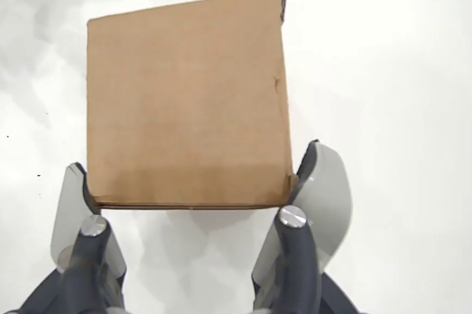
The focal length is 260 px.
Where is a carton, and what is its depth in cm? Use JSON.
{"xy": [187, 94], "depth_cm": 9.9}
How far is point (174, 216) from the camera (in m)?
0.178
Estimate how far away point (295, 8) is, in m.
0.174
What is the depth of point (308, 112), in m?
0.168
